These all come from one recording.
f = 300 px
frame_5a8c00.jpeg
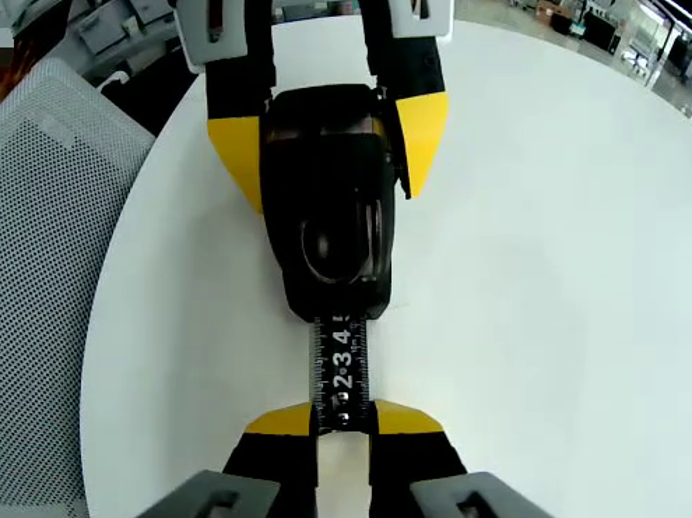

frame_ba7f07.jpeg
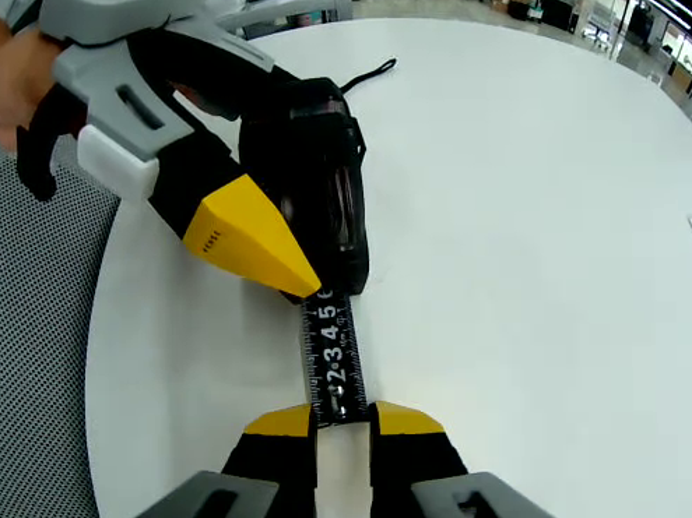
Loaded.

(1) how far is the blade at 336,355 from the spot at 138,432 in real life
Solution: About 0.131 m
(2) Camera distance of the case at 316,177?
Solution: About 0.099 m
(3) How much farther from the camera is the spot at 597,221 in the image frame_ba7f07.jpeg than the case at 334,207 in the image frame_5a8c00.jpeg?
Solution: 0.069 m
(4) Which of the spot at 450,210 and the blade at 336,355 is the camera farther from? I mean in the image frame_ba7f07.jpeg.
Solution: The spot at 450,210
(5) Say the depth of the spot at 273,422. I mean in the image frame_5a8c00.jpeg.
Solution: About 0.084 m
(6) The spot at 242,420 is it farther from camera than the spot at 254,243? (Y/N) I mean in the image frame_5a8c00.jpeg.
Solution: N
